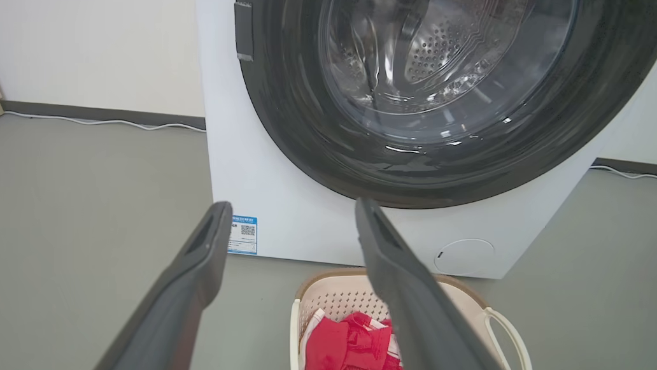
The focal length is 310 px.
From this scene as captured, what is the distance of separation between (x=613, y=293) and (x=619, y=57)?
72.2cm

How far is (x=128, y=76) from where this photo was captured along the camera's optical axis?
106.8 cm

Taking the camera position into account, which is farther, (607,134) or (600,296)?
(600,296)

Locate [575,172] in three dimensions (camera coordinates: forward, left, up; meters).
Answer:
(0.539, -0.407, 0.021)

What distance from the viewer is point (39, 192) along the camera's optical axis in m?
0.77

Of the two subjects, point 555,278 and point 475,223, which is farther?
point 555,278

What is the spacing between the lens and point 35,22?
0.96m

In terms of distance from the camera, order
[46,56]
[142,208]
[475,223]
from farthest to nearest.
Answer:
[46,56] > [142,208] > [475,223]

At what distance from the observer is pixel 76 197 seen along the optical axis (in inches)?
30.97

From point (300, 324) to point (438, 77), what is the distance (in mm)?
446

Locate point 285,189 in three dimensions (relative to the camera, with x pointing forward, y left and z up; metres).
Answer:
(0.585, 0.082, -0.007)

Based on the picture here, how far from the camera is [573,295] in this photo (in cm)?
80.9

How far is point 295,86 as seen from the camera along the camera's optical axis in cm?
45.3

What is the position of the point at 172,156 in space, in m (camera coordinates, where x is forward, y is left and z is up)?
(1.017, 0.530, 0.099)

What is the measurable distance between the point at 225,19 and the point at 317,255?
0.48m

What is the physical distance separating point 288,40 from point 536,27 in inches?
13.14

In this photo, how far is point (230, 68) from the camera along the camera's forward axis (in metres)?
0.46

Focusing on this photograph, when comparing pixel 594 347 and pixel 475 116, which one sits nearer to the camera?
pixel 475 116

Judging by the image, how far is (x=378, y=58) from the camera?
0.48 m

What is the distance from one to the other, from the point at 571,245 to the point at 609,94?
711mm

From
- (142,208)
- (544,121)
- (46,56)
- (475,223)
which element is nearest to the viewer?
(544,121)

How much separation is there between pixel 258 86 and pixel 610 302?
993mm

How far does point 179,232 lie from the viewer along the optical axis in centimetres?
75.6
